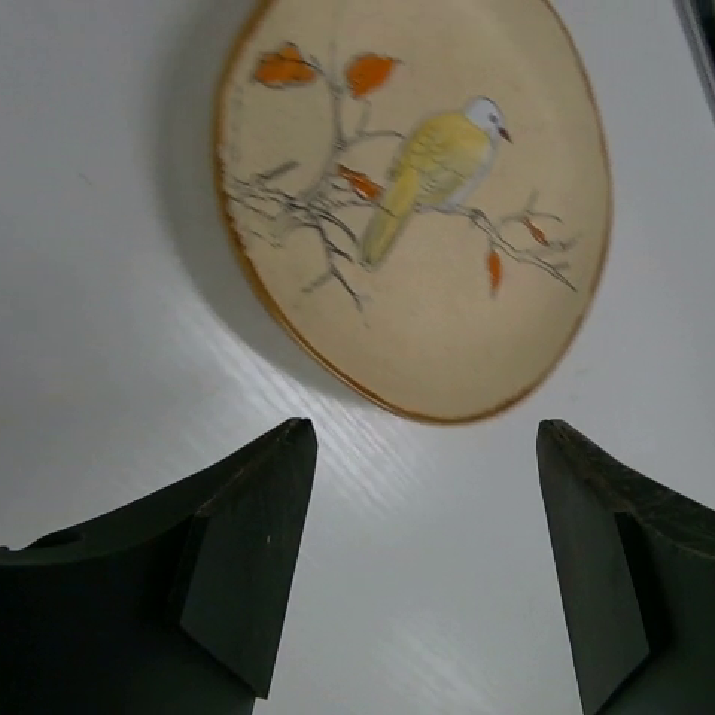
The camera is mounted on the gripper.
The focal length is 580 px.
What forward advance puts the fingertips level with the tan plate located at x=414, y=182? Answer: 13.0 centimetres.
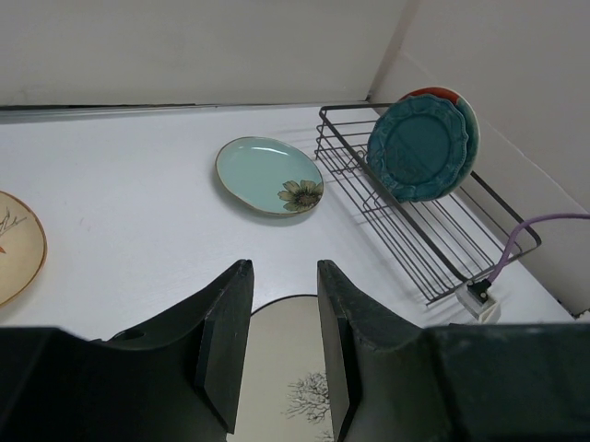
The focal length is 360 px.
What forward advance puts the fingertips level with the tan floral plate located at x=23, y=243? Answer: 17.2 centimetres.
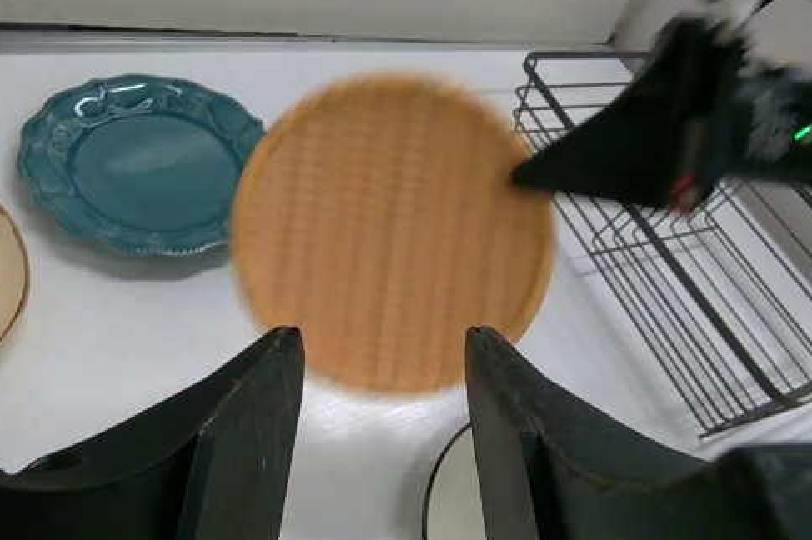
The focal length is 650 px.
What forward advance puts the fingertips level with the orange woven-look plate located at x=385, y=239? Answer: 15.7 centimetres.
